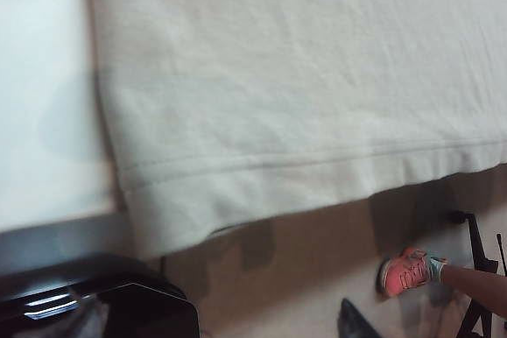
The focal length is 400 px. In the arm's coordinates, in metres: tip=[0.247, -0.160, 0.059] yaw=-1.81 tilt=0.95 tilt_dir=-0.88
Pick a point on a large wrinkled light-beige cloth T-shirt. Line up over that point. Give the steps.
Large wrinkled light-beige cloth T-shirt: pixel (320, 74)
Going straight down, the gripper lands at: (153, 295)
Offset right in the image ≈ 0.071 m
Offset up in the image ≈ 0.089 m
Image right, in the arm's axes = (cos(yaw), sin(yaw)) = (cos(-1.81), sin(-1.81)) = (-0.237, -0.972)
Image up, in the arm's axes = (-sin(yaw), cos(yaw)) = (0.972, -0.237)
Move = offset right * image right + offset up * image up = 0.071 * (-0.237, -0.972) + 0.089 * (0.972, -0.237) = (0.070, -0.090) m
Target = tip + move = (0.247, -0.160) + (0.070, -0.090) = (0.317, -0.250) m
Length of the move = sqrt(0.070^2 + (-0.090)^2) = 0.114 m
Already lined up (within 0.02 m)? 0.114 >= 0.02, so no
